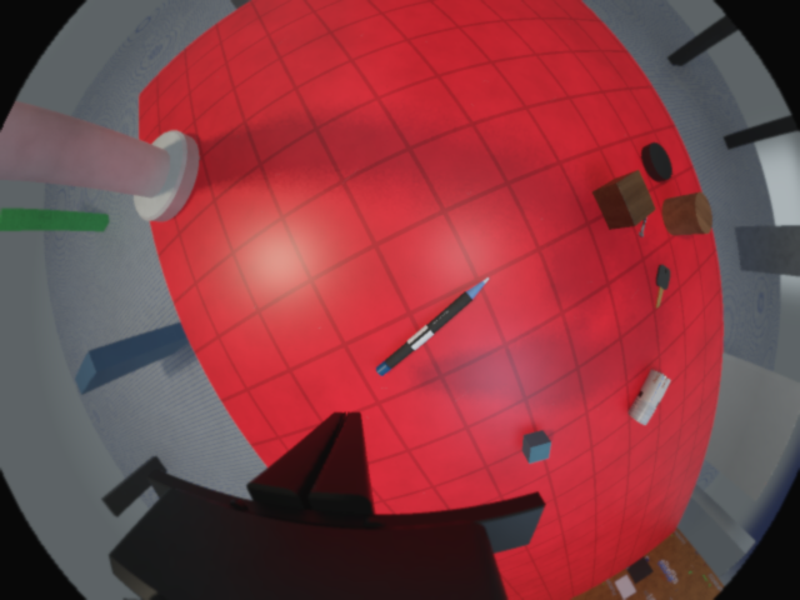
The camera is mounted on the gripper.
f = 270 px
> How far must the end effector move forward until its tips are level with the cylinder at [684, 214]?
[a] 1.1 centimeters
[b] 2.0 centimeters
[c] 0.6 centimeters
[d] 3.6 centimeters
d
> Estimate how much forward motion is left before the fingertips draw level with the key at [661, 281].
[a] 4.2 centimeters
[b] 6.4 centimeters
b
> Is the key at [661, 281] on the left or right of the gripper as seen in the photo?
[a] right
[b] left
a
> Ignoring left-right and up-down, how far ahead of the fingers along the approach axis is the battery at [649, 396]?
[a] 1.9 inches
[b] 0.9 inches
a
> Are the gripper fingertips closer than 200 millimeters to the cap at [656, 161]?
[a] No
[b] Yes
a
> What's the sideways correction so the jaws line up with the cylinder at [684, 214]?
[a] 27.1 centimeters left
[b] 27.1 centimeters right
b
